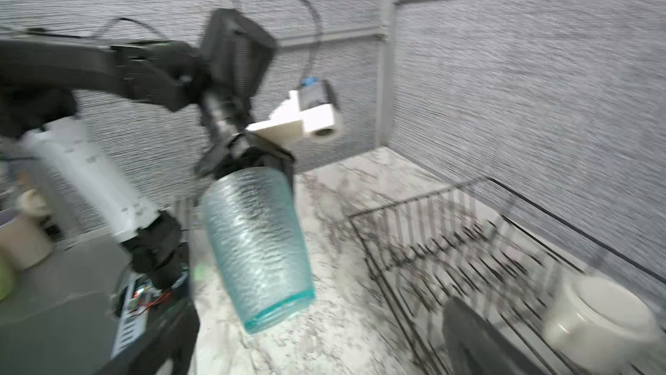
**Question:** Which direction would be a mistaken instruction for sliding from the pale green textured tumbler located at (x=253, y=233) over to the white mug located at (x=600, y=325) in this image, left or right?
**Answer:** left

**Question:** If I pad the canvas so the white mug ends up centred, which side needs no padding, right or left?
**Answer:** left

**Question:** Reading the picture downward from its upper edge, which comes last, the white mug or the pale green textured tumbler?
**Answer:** the white mug

